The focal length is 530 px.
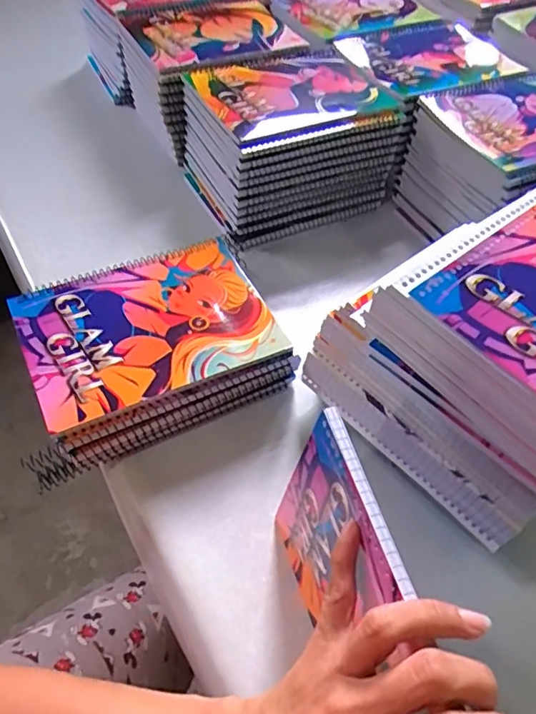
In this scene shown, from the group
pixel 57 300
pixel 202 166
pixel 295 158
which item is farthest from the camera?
pixel 202 166

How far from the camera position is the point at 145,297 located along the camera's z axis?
457 millimetres

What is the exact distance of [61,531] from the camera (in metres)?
1.18

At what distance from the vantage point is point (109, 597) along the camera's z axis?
535mm

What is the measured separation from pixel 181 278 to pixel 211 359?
0.09 meters

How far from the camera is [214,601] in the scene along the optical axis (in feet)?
1.19

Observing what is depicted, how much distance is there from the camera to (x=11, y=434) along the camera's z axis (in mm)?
1254

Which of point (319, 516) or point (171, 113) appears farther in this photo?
point (171, 113)

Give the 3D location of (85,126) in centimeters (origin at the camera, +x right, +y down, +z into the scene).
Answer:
(-25.7, -32.5, 75.1)

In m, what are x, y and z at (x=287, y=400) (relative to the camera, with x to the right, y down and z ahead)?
(0.017, 0.038, 0.468)

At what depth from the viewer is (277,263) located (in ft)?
1.93

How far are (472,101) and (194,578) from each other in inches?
21.83

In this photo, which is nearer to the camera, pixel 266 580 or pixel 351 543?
pixel 351 543

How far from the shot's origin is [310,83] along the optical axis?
1.928ft

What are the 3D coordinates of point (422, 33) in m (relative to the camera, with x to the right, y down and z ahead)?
(0.197, -0.415, 0.681)

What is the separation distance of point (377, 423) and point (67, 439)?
0.755 ft

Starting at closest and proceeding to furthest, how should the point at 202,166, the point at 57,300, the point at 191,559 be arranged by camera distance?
the point at 191,559
the point at 57,300
the point at 202,166

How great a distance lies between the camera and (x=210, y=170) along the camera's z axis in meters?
0.60

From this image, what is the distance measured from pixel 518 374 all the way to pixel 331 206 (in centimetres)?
37.8

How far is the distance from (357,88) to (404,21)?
0.655 feet

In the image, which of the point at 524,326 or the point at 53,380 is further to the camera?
the point at 53,380

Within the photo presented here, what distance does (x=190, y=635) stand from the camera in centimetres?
35.3

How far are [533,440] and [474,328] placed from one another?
7.0 centimetres
